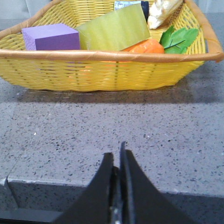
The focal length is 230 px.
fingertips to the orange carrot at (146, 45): 9.1 inches
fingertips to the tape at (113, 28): 8.9 inches
